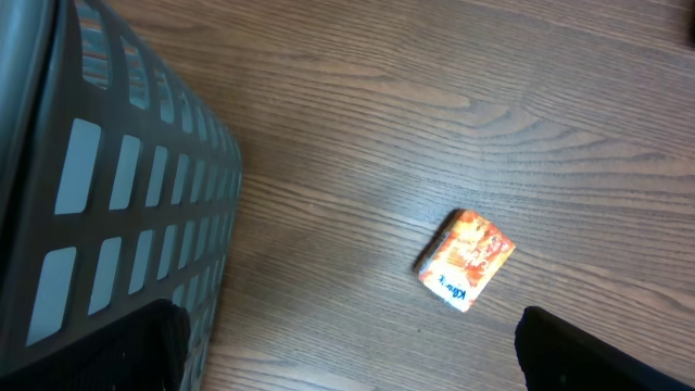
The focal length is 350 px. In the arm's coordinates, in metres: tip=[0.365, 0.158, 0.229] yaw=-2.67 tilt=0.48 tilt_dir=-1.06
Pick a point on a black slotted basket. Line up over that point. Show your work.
Black slotted basket: at (122, 159)
Spot straight below the gripper: (352, 239)
Gap right in the image ≈ -0.077 m
Gap up in the image ≈ 0.046 m
Image right, in the arm's axes = (cos(yaw), sin(yaw)) = (cos(-2.67), sin(-2.67)) = (-0.891, -0.454)
Image up, in the arm's axes = (-sin(yaw), cos(yaw)) = (0.454, -0.891)
Move = gap right × image right + gap up × image up = -0.077 × (-0.891, -0.454) + 0.046 × (0.454, -0.891) = (0.089, -0.006) m
Goal = tip + move = (0.365, 0.158) + (0.089, -0.006) = (0.454, 0.152) m
Distance to move = √(0.089² + (-0.006)²) = 0.089 m
Lined up before moving (within 0.02 m)? 0.089 ≥ 0.02, so no
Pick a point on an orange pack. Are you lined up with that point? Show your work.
Orange pack: at (467, 254)
Spot straight below the gripper: (352, 239)
Gap right in the image ≈ 0.099 m
Gap up in the image ≈ -0.009 m
Image right, in the arm's axes = (cos(yaw), sin(yaw)) = (cos(-2.67), sin(-2.67)) = (-0.891, -0.454)
Image up, in the arm's axes = (-sin(yaw), cos(yaw)) = (0.454, -0.891)
Move = gap right × image right + gap up × image up = 0.099 × (-0.891, -0.454) + (-0.009) × (0.454, -0.891) = (-0.092, -0.037) m
Goal = tip + move = (0.365, 0.158) + (-0.092, -0.037) = (0.273, 0.121) m
Distance to move = √((-0.092)² + (-0.037)²) = 0.099 m
Lined up (within 0.02 m)? 0.099 ≥ 0.02, so no
